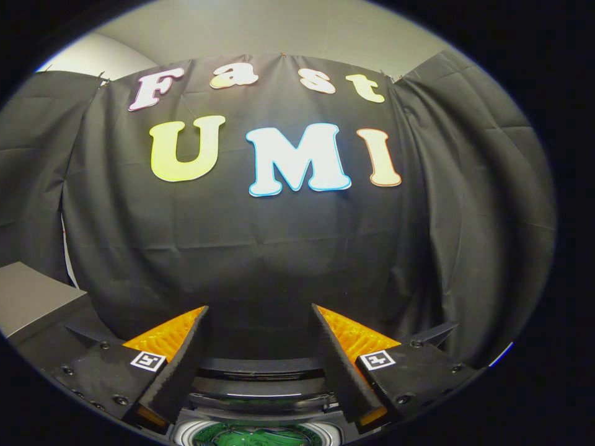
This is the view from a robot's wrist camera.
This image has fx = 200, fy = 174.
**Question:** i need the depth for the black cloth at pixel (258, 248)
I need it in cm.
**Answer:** 65.7

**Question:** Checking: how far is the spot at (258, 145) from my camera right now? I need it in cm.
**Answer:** 67.2

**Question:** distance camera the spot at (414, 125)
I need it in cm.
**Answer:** 76.6

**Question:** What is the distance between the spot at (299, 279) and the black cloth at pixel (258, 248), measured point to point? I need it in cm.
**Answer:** 18.5

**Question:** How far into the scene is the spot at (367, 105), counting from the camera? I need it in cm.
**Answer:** 78.4

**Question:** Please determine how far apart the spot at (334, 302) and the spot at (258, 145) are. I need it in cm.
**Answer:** 71.7

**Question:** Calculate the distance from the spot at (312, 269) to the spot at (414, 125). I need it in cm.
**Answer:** 91.9

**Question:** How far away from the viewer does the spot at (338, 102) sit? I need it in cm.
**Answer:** 75.0

